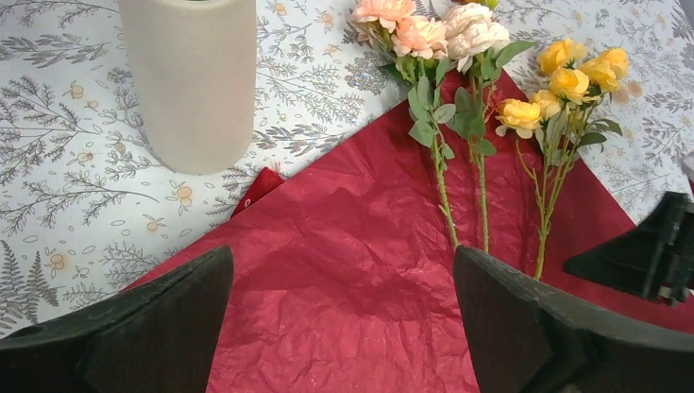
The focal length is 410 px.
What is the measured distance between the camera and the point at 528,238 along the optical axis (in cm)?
48.1

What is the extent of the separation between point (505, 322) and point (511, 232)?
0.41 m

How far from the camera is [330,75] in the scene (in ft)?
1.56

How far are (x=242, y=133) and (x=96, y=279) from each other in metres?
0.18

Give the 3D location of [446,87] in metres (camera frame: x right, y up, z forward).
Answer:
(0.124, 0.136, 0.510)

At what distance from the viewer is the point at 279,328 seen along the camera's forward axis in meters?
0.36

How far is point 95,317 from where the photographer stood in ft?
0.27

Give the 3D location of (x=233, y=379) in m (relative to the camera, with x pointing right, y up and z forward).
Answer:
(-0.095, -0.153, 0.336)

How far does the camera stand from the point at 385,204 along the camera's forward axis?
44.2cm

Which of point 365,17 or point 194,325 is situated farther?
point 365,17

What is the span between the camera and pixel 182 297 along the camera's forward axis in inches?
4.12

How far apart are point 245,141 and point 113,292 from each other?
0.570ft

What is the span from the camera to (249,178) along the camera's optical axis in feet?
1.34

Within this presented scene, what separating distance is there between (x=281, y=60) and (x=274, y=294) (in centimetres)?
25.9

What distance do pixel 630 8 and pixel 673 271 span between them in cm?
54.0

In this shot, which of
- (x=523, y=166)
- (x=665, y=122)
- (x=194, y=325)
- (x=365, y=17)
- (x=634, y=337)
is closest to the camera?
(x=634, y=337)

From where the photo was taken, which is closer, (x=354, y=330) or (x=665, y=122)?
(x=354, y=330)

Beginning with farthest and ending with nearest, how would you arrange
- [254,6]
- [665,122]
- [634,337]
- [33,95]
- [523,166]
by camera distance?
1. [665,122]
2. [523,166]
3. [33,95]
4. [254,6]
5. [634,337]

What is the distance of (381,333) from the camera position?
1.294 feet

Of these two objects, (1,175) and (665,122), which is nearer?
(1,175)

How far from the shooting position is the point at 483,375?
0.12 metres

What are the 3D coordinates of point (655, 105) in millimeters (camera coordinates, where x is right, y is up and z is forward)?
(482, 142, 628)

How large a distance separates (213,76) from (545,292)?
9.04 inches
